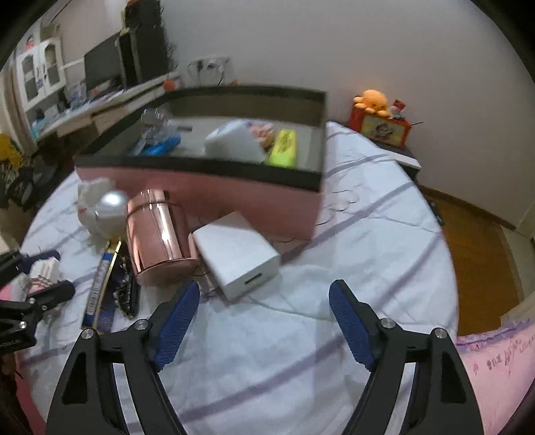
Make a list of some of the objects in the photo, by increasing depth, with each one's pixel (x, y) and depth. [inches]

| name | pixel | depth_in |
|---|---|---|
| blue plastic object | [356, 337] | 2.8 |
| blue plastic object | [171, 336] | 2.9 |
| rose gold metallic cup | [162, 249] | 4.1 |
| white rectangular box | [240, 258] | 4.6 |
| pink storage box | [285, 202] | 5.0 |
| silver ball | [116, 200] | 5.2 |
| blue plastic object | [163, 148] | 8.6 |
| orange plush toy | [372, 101] | 30.3 |
| red box | [388, 131] | 33.5 |

